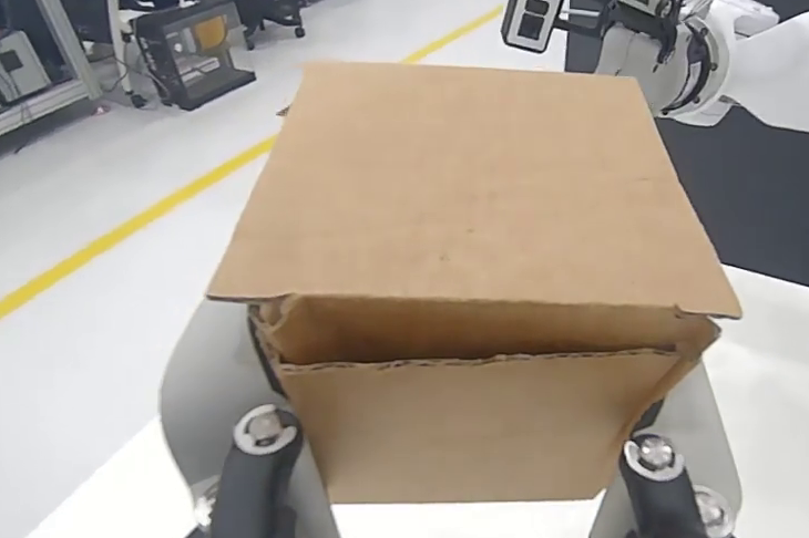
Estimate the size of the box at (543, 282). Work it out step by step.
Actual span ≈ 8.4 cm
Opposite edges: (212, 282), (728, 282)
Span in the image = 728 - 212 = 516 px
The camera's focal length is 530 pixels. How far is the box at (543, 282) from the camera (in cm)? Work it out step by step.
Depth = focal length · actual span / span in the image = 530 · 8.4 / 516 = 8.6 cm
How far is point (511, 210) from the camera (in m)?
0.096
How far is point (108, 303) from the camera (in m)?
1.660
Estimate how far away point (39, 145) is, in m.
2.555
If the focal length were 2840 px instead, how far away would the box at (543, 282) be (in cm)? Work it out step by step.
Depth = focal length · actual span / span in the image = 2840 · 8.4 / 516 = 46.2 cm
